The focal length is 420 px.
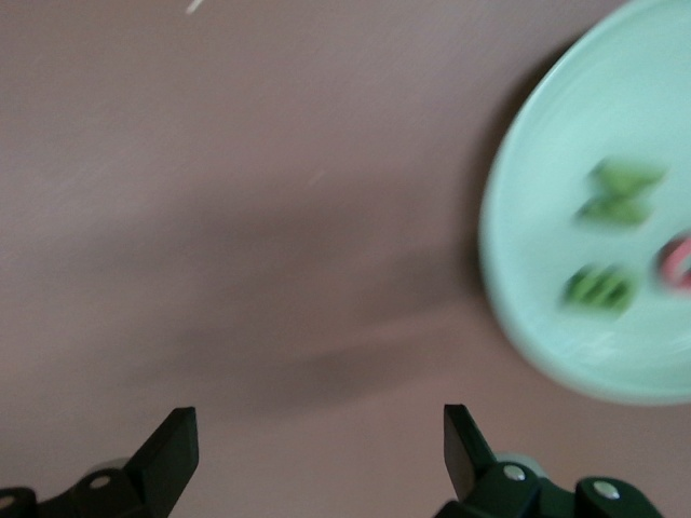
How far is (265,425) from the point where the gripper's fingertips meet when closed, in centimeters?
11.6

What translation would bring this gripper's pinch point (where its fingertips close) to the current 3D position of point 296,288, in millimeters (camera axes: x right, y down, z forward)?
(-18, -44, 72)

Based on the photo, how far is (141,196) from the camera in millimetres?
223

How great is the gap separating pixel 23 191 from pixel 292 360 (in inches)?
6.86

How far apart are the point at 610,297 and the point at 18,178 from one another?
0.32 meters

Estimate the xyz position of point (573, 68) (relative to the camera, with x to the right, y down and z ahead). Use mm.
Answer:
(101, -86, 185)

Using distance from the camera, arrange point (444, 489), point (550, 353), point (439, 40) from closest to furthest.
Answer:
point (439, 40)
point (550, 353)
point (444, 489)

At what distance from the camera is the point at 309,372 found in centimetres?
25.1

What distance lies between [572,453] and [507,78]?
23.0cm

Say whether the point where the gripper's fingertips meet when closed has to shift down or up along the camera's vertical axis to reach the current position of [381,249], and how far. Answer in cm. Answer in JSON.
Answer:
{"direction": "up", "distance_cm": 6.6}

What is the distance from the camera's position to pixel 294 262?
231mm

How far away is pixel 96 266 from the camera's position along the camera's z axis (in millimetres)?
235

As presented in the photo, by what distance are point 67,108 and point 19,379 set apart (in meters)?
0.17

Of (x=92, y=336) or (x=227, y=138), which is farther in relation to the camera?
(x=92, y=336)

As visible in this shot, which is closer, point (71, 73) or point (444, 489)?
point (71, 73)

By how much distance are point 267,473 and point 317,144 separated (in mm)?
212

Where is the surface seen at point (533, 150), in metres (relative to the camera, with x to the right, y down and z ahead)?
(0.090, -0.054, 0.202)

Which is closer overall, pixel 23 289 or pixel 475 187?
pixel 475 187

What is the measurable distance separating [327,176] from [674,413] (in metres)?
0.25

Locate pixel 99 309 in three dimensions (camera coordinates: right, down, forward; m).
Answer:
(-0.145, 0.028, 0.242)

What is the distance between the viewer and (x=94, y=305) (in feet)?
0.79

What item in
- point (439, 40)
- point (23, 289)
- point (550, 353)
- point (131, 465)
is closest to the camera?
point (131, 465)

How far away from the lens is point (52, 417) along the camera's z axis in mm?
264

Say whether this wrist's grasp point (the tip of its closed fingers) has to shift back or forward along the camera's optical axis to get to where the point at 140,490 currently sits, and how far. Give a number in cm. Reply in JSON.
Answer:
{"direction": "back", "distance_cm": 5.3}

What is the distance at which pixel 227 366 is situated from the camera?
0.25 metres

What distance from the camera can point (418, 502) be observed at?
0.28 meters

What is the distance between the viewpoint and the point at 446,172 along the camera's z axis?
0.705 feet
